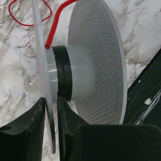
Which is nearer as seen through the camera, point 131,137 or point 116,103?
point 131,137

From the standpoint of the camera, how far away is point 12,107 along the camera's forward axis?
11.01 inches

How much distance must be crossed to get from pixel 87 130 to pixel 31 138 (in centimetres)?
3.7

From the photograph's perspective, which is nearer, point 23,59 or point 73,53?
point 73,53

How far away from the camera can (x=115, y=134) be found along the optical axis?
1.36 inches

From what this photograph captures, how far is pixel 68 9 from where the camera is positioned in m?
0.308

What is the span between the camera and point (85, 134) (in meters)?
0.033

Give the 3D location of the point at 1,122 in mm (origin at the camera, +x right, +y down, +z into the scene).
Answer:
(-161, 85, 274)

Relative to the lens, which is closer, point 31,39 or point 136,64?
point 31,39

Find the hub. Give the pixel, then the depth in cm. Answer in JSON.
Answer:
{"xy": [73, 71], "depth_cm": 17.4}

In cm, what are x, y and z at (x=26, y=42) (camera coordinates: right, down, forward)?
(-11.0, -7.8, 28.4)

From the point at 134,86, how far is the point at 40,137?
30.7cm

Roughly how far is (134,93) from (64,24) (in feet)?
0.733

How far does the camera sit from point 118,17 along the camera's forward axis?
34.2 cm

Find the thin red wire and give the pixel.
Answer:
(56, 20)

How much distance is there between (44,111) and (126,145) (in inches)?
3.63

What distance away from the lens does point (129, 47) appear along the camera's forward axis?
0.352 metres

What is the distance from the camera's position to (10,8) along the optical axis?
10.74 inches

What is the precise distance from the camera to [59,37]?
304 mm
